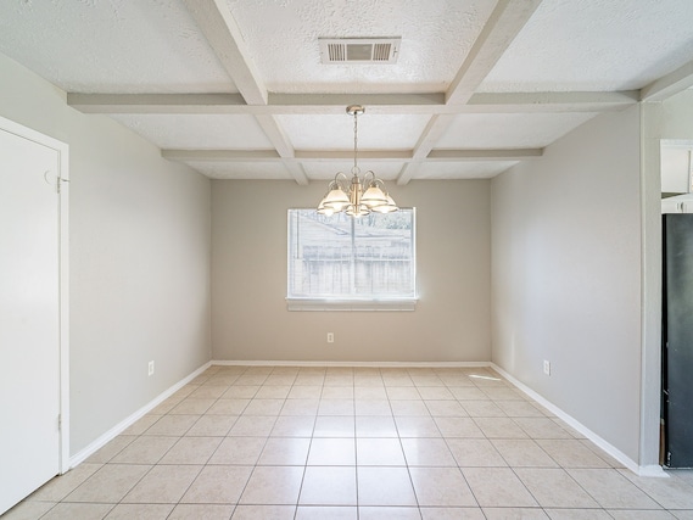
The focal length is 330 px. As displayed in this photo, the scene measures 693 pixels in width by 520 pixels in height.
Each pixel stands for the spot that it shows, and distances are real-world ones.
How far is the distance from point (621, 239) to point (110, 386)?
385 cm

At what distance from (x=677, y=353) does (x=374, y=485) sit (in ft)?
6.97

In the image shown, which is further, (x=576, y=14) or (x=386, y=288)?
(x=386, y=288)

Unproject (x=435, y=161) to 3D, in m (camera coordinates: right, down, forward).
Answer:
(0.89, -0.99, 3.32)

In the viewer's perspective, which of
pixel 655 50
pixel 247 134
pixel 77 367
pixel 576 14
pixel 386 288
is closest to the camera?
pixel 576 14

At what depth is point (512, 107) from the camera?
2.18 metres

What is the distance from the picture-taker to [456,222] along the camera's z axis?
4327 millimetres

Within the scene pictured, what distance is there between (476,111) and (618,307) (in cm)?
166

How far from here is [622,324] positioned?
2.25 meters

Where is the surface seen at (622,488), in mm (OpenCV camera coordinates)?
(1666, 1381, 2006)

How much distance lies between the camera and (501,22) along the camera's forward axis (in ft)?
4.63

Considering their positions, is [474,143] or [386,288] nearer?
[474,143]

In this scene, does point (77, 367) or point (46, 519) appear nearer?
point (46, 519)

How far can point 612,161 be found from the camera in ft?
7.71

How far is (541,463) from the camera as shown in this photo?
2250 millimetres

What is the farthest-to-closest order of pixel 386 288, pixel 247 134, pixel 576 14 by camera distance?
pixel 386 288 > pixel 247 134 > pixel 576 14

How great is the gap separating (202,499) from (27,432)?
3.51ft

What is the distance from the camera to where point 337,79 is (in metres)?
1.97

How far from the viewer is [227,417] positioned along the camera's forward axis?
9.43 ft

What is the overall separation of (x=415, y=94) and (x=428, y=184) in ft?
7.48

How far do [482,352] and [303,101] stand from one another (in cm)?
371

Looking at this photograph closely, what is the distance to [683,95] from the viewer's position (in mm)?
2152

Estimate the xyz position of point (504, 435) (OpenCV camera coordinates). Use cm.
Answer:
(125, 138, 261)
